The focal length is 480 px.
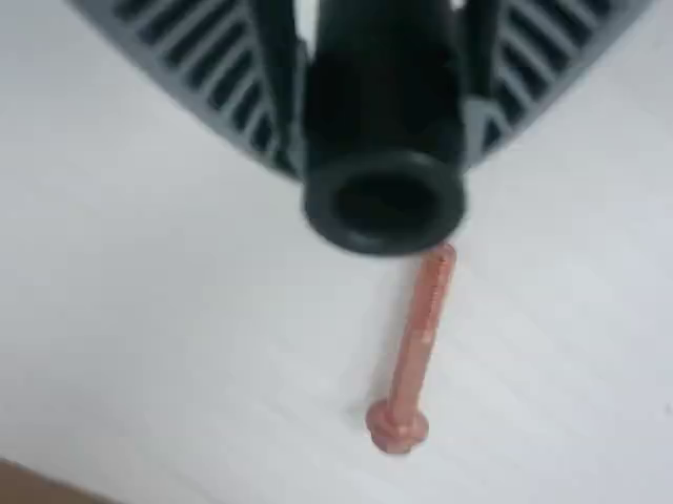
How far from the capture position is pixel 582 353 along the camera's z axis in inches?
8.45

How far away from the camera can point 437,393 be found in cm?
21.8

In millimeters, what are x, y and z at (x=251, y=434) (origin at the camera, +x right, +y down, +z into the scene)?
(-36, 87, 218)

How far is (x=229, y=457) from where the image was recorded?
0.218 m

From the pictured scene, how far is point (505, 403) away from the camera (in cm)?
21.4

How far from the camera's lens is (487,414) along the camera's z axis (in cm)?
21.4

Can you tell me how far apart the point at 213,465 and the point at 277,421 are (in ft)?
0.114

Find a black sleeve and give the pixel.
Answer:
[383,200]

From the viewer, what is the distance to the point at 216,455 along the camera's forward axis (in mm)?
218

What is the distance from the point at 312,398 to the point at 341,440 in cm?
2.3

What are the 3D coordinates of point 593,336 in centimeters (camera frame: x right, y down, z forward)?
(11.8, 4.1, 21.5)

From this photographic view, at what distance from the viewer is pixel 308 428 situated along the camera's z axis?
21.8 centimetres

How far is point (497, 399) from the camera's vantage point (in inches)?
8.48

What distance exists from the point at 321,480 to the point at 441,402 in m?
0.064
